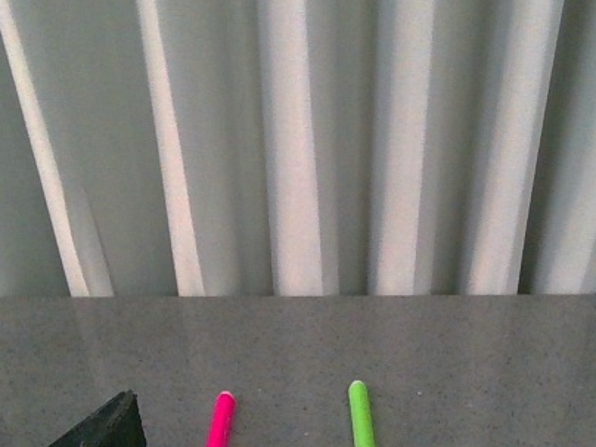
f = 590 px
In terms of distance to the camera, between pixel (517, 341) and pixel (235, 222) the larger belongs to pixel (235, 222).
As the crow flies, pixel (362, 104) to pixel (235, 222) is 190 millimeters.
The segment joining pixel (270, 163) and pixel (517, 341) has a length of 309 millimeters.
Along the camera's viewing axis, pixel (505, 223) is 611 millimeters out.
